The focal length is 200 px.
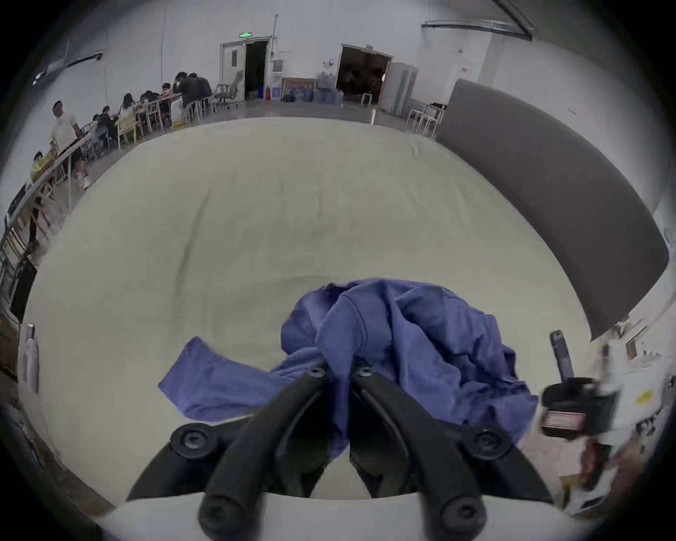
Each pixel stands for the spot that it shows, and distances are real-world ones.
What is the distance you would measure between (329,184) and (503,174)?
0.906 meters

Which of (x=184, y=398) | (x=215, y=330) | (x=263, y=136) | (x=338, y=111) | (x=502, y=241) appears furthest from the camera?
(x=338, y=111)

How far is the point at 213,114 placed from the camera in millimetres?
2982

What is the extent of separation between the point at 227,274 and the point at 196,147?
2.133 ft

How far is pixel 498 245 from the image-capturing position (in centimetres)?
42.0

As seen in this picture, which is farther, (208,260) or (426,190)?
(426,190)

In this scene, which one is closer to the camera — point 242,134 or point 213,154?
point 213,154

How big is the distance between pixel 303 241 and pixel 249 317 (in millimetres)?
145

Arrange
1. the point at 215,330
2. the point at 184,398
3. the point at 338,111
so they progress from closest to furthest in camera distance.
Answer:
the point at 184,398
the point at 215,330
the point at 338,111

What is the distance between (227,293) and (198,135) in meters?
0.896

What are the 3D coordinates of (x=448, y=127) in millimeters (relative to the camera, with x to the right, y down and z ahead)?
(702, -918, 938)

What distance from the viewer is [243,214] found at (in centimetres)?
33.1

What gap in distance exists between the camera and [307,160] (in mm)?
501

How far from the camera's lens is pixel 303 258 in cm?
29.1

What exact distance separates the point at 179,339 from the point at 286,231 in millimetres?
228

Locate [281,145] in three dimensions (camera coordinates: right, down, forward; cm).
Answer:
(-18.3, -40.7, 55.5)

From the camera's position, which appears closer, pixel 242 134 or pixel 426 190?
pixel 426 190

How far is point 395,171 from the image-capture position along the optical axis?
0.547 m

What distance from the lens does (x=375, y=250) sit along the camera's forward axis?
0.325m

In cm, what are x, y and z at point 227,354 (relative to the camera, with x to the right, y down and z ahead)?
(-12.6, 9.5, 19.3)

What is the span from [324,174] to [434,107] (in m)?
6.028

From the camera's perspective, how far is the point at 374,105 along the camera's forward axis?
5.424m

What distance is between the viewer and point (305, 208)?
0.364m
